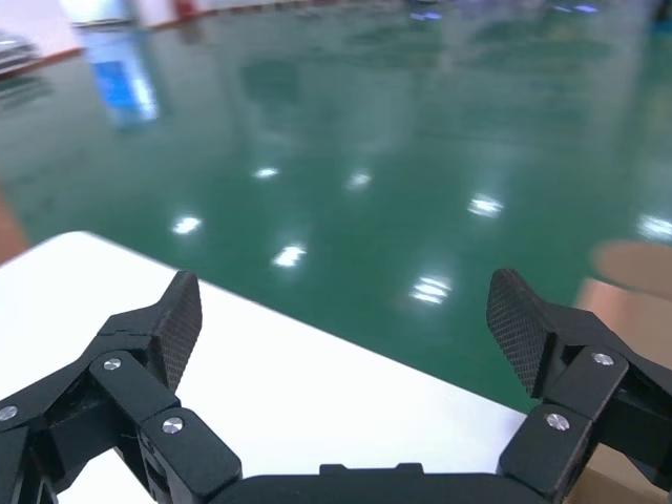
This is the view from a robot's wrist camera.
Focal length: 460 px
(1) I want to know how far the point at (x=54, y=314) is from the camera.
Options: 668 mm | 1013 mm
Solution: 668 mm
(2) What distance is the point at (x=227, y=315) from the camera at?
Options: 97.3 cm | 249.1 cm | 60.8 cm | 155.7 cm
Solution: 60.8 cm
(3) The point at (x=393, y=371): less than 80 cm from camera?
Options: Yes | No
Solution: Yes
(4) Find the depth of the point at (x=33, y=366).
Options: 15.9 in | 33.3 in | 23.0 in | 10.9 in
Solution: 23.0 in
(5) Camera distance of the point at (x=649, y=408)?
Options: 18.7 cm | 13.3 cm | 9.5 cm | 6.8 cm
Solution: 9.5 cm
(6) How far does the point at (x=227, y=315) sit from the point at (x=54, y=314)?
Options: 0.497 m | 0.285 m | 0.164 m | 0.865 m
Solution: 0.285 m
